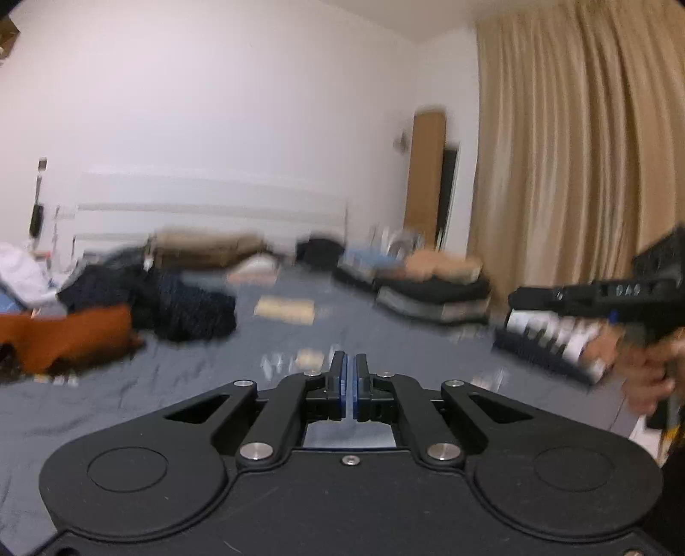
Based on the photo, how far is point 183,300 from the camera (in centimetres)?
63.9

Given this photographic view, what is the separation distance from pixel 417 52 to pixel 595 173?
193.7 centimetres

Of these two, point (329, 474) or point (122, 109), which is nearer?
point (329, 474)

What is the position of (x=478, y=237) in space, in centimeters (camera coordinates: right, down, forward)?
(81.3, -28.5, 193.2)

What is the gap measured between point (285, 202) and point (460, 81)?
1582mm

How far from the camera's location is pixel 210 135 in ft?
5.329

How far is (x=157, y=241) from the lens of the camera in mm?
1280

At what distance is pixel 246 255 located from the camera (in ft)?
5.206

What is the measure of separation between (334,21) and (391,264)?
1.972 m

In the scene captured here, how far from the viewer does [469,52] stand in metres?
1.840

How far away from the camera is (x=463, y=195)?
2056 mm

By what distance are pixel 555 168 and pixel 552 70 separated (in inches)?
25.30

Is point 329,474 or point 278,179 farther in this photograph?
point 278,179

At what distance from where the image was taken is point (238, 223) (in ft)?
5.805

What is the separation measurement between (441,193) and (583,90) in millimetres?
1267

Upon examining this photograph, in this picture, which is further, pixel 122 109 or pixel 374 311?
pixel 122 109

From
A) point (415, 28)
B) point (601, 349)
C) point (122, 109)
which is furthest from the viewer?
point (415, 28)

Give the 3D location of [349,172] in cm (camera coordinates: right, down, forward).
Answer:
(-1.8, -76.7, 216.0)

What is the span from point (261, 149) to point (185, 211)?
1.984 ft

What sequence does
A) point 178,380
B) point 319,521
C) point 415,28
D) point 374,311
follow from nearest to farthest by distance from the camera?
1. point 319,521
2. point 178,380
3. point 374,311
4. point 415,28

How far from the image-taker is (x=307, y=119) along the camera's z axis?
192.0cm

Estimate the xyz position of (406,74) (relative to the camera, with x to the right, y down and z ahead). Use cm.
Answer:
(46.5, -174.7, 227.1)

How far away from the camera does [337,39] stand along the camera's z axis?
1883 millimetres
